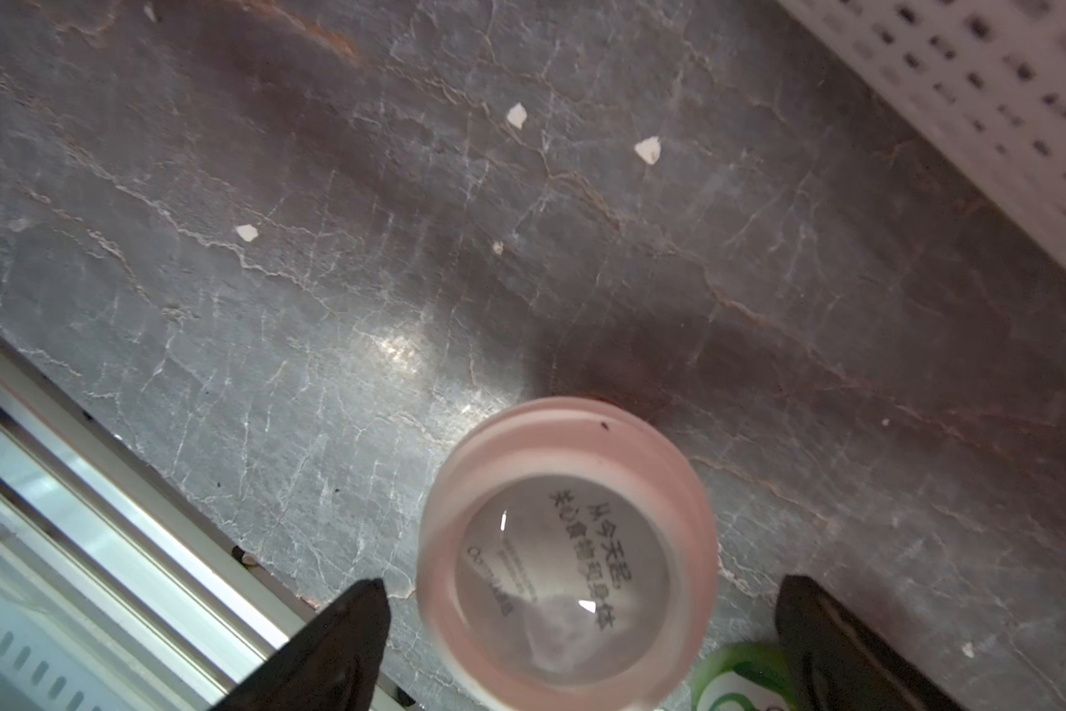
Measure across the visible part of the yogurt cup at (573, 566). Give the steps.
Actual size ~ 6.6 cm
Endpoints: (419, 555), (716, 577)
Size in the image = sqrt((716 - 419)**2 + (577 - 555)**2) = 298 px
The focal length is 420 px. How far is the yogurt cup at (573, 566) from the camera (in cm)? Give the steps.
Depth = focal length * actual size / size in the image = 420 * 6.6 / 298 = 9.3 cm
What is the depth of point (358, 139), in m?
0.157
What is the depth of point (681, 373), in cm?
15.9
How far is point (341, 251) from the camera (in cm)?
16.4
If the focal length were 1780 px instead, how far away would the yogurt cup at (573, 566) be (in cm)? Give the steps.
Depth = focal length * actual size / size in the image = 1780 * 6.6 / 298 = 39.4 cm
